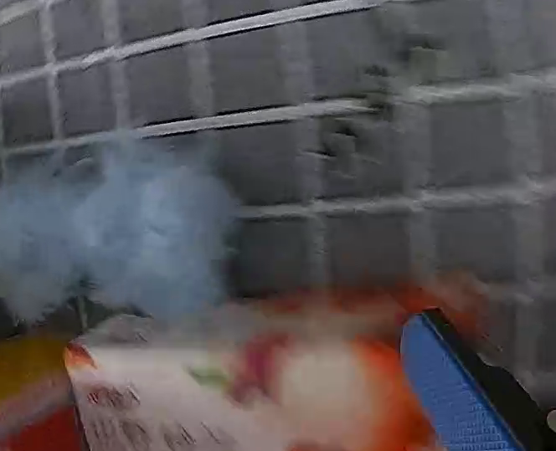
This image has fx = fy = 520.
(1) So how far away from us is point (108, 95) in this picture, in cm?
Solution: ~23.0 cm.
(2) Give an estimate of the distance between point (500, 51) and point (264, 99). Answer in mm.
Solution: ~97 mm.
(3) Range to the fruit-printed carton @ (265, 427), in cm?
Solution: ~15.7 cm.
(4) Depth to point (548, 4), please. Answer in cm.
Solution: ~16.3 cm.
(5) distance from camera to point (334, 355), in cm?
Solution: ~15.4 cm.
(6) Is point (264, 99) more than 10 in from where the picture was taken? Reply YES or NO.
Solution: NO.
